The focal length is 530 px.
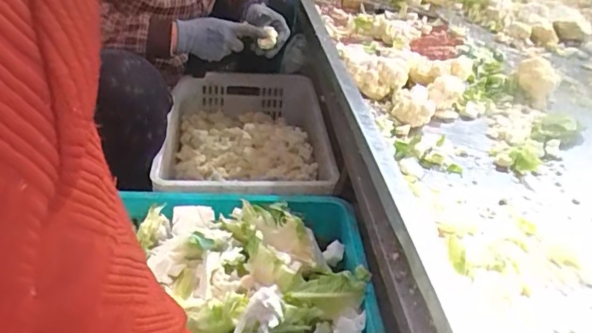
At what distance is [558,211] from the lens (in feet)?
2.489

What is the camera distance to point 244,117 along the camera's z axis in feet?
4.559

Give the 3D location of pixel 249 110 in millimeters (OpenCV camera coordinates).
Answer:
(-125, -150, 1402)

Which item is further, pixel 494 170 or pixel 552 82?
pixel 552 82

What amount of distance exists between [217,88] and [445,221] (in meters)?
0.871

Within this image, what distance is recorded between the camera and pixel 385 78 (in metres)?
1.001

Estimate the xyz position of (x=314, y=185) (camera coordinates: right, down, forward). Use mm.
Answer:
(34, 35, 975)

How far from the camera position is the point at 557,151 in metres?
0.922

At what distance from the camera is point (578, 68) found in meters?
1.295

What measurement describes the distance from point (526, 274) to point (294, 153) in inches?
25.84

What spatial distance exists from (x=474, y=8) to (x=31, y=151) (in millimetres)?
1501

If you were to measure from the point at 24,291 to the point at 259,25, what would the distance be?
969 millimetres

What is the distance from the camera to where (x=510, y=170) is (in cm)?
85.2

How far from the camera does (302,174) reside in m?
1.156

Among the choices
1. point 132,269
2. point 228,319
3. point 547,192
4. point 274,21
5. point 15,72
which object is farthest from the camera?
point 274,21

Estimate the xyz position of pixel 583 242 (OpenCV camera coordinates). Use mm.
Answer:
(383, 101, 701)

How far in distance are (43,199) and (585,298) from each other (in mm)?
646

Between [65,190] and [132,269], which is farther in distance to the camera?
[132,269]

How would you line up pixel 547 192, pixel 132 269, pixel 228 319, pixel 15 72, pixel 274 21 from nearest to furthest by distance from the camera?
pixel 15 72
pixel 132 269
pixel 228 319
pixel 547 192
pixel 274 21

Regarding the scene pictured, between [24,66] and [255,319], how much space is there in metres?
0.564

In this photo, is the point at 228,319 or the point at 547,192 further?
the point at 547,192

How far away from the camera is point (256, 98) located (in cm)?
140.4

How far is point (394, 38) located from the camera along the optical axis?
1.223 meters
